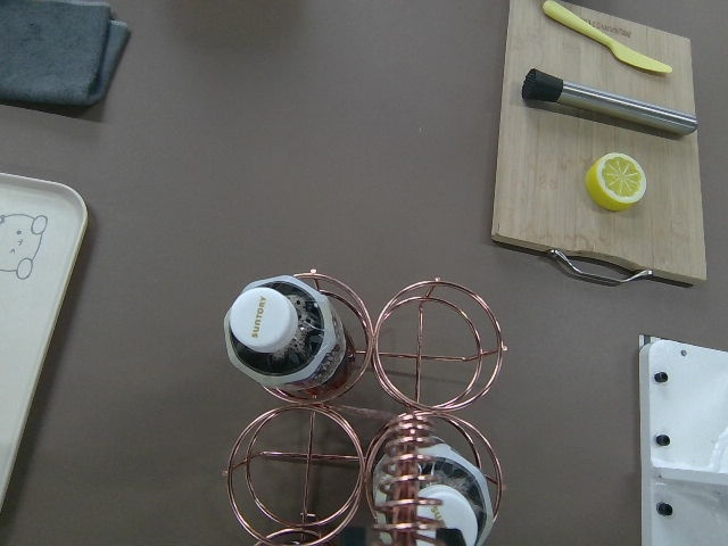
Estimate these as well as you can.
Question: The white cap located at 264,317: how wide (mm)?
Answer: 36 mm

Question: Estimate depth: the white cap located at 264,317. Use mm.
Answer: 281 mm

